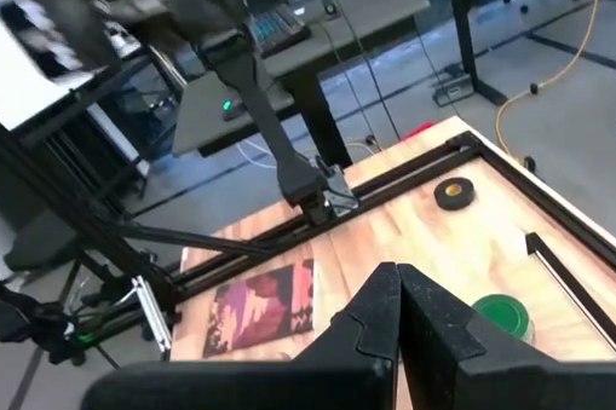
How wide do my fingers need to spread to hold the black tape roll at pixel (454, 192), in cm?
about 7.6 cm
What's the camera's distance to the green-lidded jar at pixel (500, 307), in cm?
about 29.6 cm
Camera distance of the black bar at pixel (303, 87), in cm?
about 103.9 cm
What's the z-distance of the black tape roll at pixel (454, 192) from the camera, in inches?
about 30.1 in
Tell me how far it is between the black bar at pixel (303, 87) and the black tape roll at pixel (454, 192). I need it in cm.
about 52.4 cm
